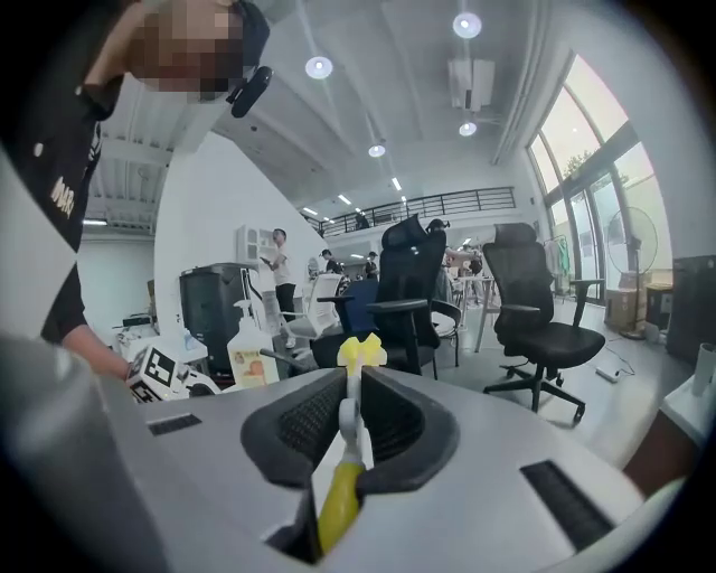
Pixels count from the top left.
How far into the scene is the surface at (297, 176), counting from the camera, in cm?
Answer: 635.7 cm
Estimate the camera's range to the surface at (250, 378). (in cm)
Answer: 32.9 cm
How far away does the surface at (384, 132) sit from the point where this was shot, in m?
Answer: 4.525 m
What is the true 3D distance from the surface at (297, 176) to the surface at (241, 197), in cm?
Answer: 487.3 cm
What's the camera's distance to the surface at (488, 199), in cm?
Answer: 437.0 cm
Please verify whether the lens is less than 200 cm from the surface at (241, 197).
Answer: nope
